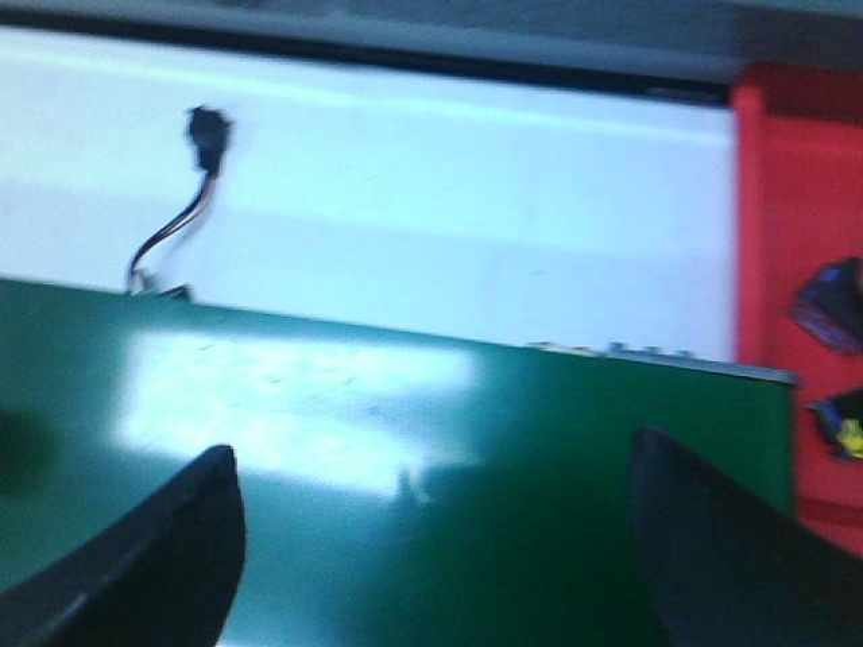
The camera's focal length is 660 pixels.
horizontal and vertical gripper correction for the small black connector at column 208, row 127 - left: 13 centimeters / up: 3 centimeters
horizontal and vertical gripper correction for the red tray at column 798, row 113 - right: 20 centimeters / up: 4 centimeters
fingers to the red tray forward along the gripper's pointing direction - 29 centimeters
